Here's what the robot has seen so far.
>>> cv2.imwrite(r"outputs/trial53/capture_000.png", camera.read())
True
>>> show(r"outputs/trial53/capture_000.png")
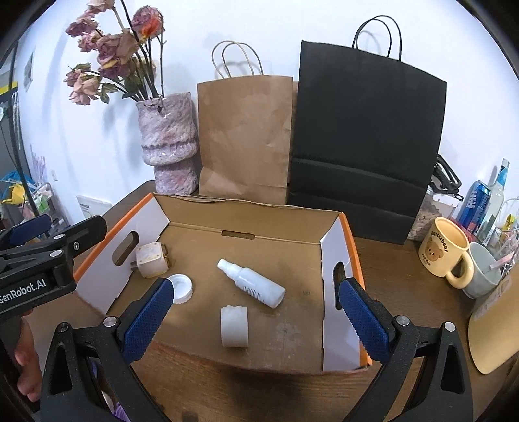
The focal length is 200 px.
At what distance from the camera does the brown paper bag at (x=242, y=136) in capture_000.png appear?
35.4 cm
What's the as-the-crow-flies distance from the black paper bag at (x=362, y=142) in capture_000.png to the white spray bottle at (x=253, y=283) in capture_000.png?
25.9 cm
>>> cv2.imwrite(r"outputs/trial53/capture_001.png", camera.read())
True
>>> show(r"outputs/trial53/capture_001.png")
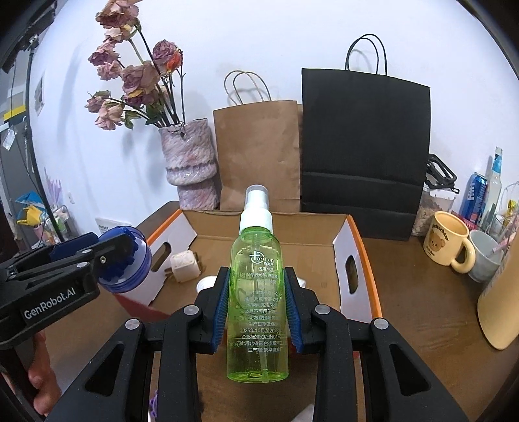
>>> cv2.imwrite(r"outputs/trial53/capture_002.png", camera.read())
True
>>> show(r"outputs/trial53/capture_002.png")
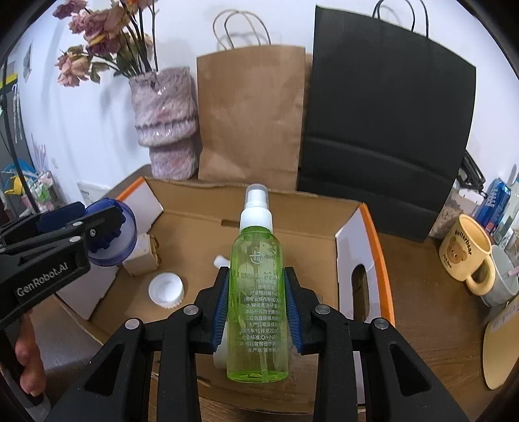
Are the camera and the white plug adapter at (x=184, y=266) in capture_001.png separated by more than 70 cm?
nope
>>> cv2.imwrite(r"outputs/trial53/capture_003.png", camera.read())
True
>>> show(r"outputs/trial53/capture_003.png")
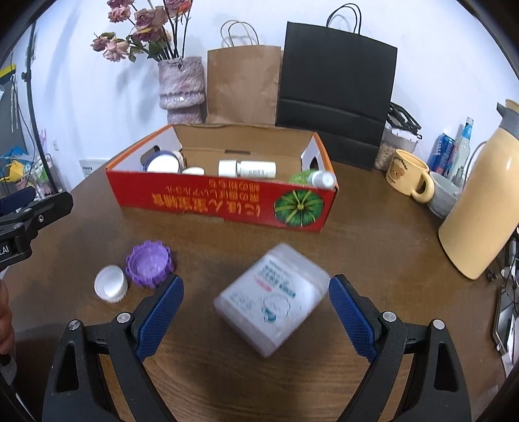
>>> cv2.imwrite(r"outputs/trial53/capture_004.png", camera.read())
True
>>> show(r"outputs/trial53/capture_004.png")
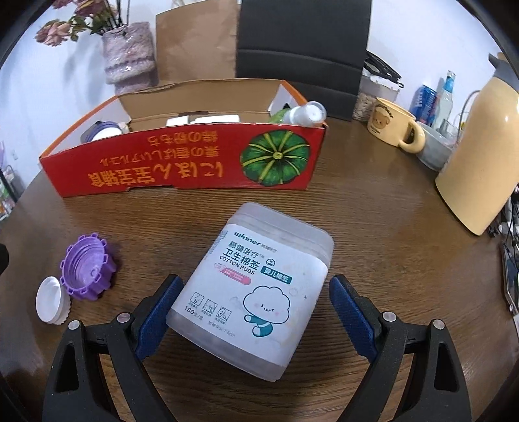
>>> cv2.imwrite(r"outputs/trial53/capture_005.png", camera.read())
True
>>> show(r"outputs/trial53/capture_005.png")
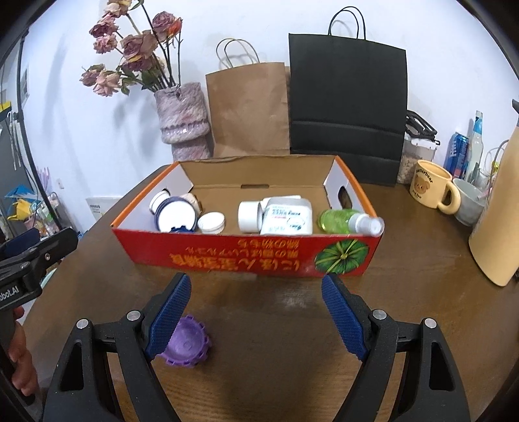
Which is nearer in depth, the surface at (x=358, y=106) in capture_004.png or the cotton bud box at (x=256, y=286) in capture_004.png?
the cotton bud box at (x=256, y=286) in capture_004.png
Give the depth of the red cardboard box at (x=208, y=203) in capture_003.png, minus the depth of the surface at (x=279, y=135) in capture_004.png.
10.1 cm
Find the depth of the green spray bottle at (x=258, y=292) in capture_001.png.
9.3 cm
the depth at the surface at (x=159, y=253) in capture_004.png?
14.1 cm
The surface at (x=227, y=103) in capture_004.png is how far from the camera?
31.5 cm
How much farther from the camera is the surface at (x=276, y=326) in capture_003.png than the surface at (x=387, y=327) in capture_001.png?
6.8 cm
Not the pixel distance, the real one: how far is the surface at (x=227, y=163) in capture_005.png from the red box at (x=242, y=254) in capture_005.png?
23.5 cm
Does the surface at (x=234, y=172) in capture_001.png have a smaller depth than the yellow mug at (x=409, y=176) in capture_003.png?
nope
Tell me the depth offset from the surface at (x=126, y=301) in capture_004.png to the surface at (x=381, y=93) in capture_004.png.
19.7 cm
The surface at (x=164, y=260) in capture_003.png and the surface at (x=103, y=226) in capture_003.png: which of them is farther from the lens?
the surface at (x=103, y=226) in capture_003.png
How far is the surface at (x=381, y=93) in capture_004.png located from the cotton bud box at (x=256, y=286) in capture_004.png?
46.9 cm
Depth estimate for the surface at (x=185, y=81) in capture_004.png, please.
27.4 cm
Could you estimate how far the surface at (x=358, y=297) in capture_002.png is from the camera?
16.8 cm
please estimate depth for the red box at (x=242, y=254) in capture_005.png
20.4 cm
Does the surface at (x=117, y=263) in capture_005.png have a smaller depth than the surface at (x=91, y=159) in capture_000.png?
yep
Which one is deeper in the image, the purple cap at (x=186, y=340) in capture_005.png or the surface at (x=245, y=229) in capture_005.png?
the surface at (x=245, y=229) in capture_005.png
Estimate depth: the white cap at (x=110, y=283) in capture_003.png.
16.3 cm
